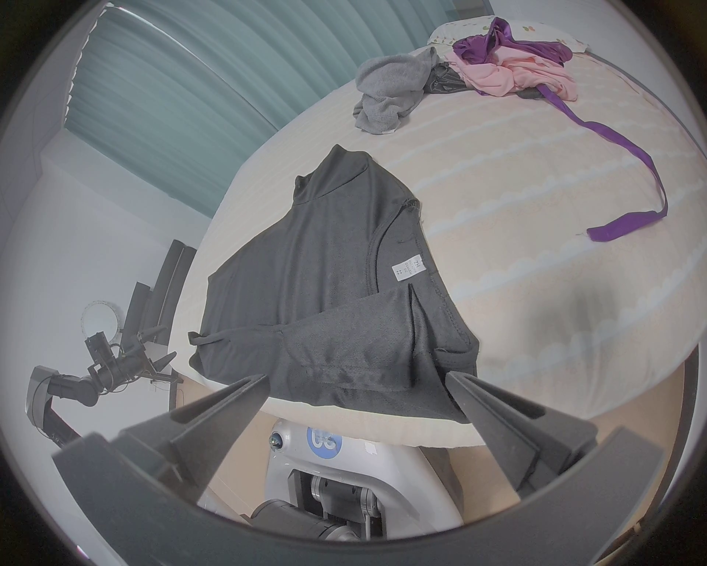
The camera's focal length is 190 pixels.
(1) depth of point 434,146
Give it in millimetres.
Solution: 241mm
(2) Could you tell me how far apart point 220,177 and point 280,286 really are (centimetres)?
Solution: 215cm
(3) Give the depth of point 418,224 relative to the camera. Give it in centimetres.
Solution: 21cm
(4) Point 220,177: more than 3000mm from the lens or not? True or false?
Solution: false
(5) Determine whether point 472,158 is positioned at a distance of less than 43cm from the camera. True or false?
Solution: true
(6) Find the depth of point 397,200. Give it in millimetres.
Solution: 235mm
